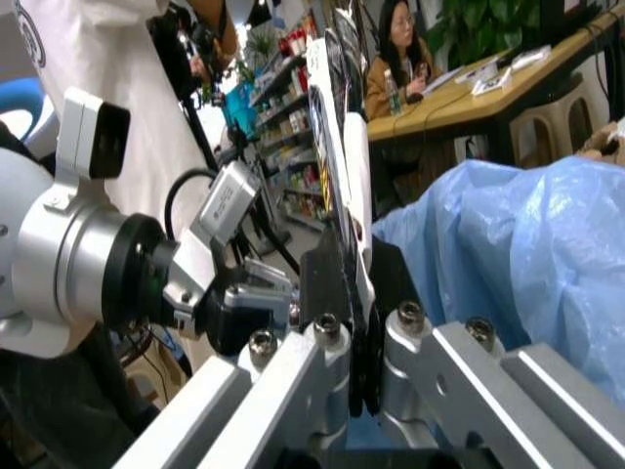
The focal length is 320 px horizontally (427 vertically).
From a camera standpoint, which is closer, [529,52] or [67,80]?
[67,80]

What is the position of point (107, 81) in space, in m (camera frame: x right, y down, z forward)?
(-0.443, -0.254, 0.687)

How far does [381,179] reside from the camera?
2142 mm

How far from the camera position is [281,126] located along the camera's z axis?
3.54 meters

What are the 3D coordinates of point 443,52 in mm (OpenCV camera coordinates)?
(1047, -1076, 2461)

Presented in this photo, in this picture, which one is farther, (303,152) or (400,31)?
(303,152)

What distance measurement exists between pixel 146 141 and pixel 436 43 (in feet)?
7.47

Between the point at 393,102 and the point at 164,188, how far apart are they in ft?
3.98

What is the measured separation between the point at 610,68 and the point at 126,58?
1757mm

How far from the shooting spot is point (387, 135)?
145.7cm

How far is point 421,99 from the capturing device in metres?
1.63

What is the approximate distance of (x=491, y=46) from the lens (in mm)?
2100

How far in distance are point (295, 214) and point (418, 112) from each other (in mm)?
2483

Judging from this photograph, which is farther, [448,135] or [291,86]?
[291,86]

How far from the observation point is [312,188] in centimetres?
308.7

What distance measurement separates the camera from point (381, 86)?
1846mm

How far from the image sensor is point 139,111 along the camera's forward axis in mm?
728
